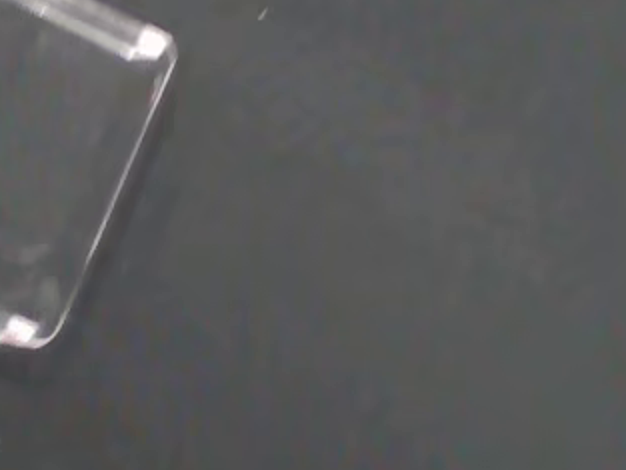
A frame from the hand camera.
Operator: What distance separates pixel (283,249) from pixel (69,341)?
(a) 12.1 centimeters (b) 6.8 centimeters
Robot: b
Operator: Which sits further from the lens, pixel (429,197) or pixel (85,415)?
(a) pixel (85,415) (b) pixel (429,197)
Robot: b
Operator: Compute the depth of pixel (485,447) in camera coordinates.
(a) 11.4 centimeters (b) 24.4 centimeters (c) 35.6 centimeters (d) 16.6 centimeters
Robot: c
